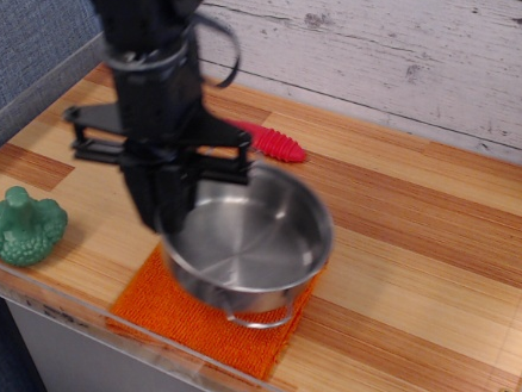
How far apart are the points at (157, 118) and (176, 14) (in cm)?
5.4
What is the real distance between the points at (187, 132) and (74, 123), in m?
0.062
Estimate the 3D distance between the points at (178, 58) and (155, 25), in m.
0.020
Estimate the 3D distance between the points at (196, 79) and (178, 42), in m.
0.037
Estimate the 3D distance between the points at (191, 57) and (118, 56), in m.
0.044
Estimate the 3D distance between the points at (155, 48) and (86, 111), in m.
0.074
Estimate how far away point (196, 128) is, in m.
0.367
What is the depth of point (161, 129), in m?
0.358
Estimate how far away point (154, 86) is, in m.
0.341
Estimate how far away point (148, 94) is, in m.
0.346
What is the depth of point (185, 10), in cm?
32.7
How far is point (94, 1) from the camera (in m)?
0.329
